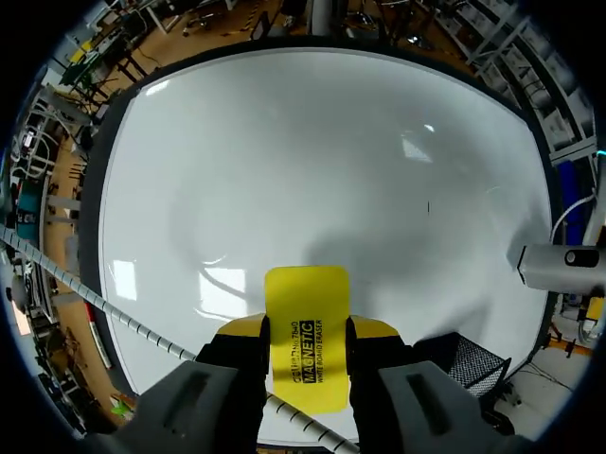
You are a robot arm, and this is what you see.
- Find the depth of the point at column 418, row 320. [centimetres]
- 17.6 cm
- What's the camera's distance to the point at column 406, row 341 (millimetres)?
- 174 mm
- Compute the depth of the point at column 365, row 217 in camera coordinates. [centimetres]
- 18.2 cm
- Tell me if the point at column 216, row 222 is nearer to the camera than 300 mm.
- Yes
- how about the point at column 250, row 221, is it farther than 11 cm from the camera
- Yes
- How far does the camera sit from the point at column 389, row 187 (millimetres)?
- 184 mm
